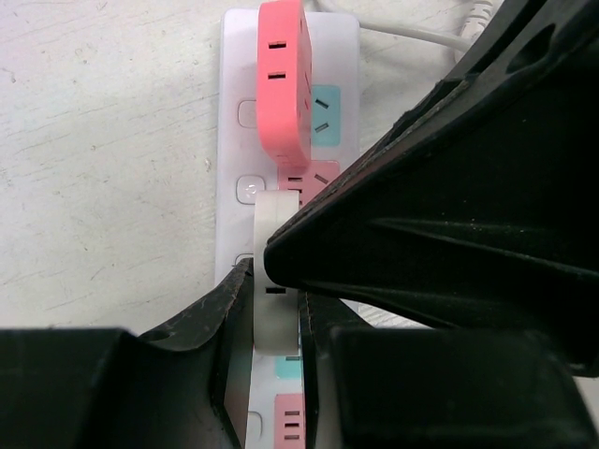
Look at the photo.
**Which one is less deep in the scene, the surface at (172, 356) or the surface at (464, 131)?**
That's the surface at (172, 356).

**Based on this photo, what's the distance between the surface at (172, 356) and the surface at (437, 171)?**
Roughly 6.1 cm.

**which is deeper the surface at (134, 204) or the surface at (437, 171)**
Farther: the surface at (134, 204)

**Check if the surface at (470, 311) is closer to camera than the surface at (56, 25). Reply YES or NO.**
YES

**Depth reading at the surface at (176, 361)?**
Estimated at 4.1 cm.

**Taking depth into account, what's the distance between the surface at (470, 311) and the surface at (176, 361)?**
~7.2 cm

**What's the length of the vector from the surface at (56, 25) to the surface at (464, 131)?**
Somewhere around 26.0 cm.

